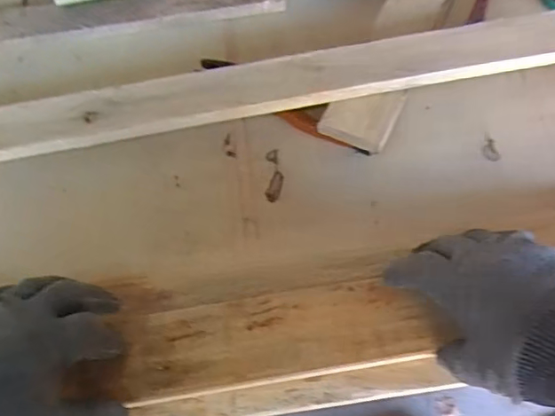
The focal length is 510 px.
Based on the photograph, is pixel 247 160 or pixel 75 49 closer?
pixel 247 160

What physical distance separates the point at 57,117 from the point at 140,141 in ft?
0.275

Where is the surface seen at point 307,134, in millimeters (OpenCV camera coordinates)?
(29, -73, 514)

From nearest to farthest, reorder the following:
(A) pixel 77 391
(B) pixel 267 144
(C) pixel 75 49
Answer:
(A) pixel 77 391 < (B) pixel 267 144 < (C) pixel 75 49

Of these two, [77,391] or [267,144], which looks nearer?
[77,391]

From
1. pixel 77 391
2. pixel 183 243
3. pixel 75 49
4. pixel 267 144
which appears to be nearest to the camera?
pixel 77 391

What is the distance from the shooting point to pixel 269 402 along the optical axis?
0.386 m

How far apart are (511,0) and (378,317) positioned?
1.394ft

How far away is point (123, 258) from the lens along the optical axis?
44.7 cm

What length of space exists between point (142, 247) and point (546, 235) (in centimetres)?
35.0

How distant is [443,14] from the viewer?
0.560 m

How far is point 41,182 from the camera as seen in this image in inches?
19.02

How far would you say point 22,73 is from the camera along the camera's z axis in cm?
56.2

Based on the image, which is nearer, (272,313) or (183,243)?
(272,313)

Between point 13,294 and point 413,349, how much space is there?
281mm

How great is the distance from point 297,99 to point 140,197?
175mm

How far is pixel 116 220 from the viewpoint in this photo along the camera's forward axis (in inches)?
18.53

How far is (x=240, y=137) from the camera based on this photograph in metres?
0.514

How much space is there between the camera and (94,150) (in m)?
0.486

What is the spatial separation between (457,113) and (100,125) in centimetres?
35.0

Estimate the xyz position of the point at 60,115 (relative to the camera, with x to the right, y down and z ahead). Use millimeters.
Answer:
(-212, -90, 489)

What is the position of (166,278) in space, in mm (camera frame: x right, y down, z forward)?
(-97, 61, 437)

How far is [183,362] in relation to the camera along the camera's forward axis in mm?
366
